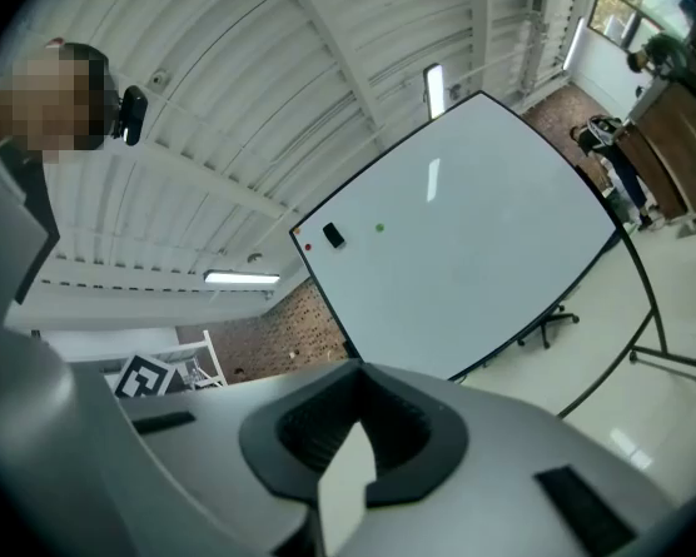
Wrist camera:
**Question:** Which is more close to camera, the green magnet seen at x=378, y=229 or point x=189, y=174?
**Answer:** The green magnet seen at x=378, y=229

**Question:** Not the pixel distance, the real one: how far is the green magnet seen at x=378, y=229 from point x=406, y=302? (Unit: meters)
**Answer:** 0.295 meters

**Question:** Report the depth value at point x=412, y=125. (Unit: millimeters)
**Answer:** 2048 millimeters

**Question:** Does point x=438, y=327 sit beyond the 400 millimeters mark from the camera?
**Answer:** Yes

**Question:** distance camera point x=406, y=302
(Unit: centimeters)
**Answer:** 65.5 centimeters

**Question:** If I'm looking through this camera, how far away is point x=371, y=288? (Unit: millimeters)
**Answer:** 710 millimeters

